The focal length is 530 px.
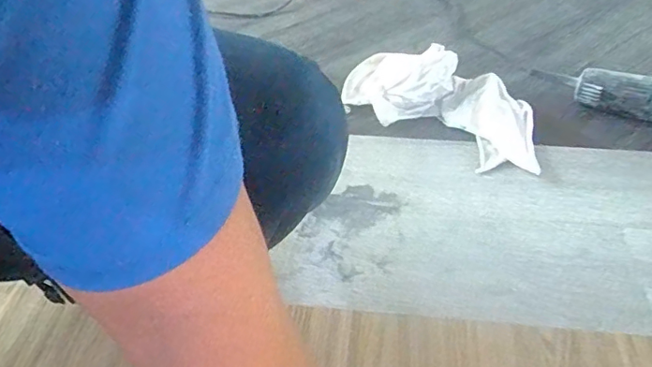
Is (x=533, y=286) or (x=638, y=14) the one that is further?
(x=638, y=14)

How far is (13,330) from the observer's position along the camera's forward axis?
572mm

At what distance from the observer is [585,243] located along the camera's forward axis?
2.081 feet

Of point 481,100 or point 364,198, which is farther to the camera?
point 481,100

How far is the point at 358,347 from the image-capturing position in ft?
1.793

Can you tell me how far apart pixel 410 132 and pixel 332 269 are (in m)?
0.278

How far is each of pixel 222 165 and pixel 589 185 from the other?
24.80 inches

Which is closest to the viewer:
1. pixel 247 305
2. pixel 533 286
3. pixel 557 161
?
pixel 247 305

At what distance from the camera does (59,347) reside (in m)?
0.558

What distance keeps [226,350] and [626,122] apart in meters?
0.765

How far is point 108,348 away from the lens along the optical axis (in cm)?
55.1

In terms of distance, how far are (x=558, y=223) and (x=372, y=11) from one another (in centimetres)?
62.3

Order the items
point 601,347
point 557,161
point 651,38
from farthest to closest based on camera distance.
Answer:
1. point 651,38
2. point 557,161
3. point 601,347

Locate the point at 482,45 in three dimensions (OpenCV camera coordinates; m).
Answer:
(0.284, -0.250, 0.952)

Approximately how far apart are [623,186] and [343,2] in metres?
0.679

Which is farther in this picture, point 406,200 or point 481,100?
point 481,100

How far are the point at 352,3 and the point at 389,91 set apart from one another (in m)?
0.394

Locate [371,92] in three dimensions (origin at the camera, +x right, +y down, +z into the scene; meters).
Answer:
(0.072, -0.144, 0.828)

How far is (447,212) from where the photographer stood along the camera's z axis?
26.74 inches

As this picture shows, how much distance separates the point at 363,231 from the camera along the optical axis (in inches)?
25.99

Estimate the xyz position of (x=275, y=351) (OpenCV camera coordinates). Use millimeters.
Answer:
(-22, 73, 229)

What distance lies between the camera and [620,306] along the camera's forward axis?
1.871 feet

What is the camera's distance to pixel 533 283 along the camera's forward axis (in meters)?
0.601
